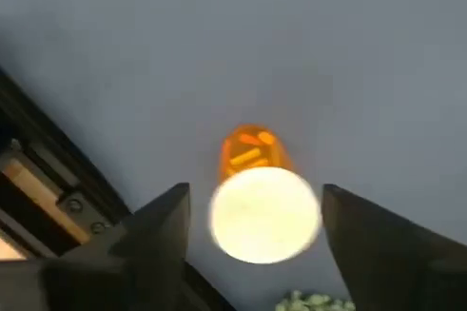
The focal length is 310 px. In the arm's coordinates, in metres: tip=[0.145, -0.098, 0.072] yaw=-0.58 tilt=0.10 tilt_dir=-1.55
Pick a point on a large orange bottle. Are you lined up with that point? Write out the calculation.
Large orange bottle: at (257, 197)
Going straight down, the gripper lands at: (252, 177)
Error right in the picture ≈ 0.002 m
Error up in the picture ≈ -0.008 m
Picture right, in the arm's axes = (cos(yaw), sin(yaw)) = (cos(-0.58), sin(-0.58)) = (0.836, -0.548)
Picture up, in the arm's axes = (-sin(yaw), cos(yaw)) = (0.548, 0.836)
Move = error right × picture right + error up × picture up = 0.002 × (0.836, -0.548) + (-0.008) × (0.548, 0.836) = (-0.003, -0.008) m
New position = tip + move = (0.145, -0.098) + (-0.003, -0.008) = (0.142, -0.106) m
Length of the move = √((-0.003)² + (-0.008)²) = 0.009 m
Lined up (within 0.02 m)? 0.009 < 0.02, so yes
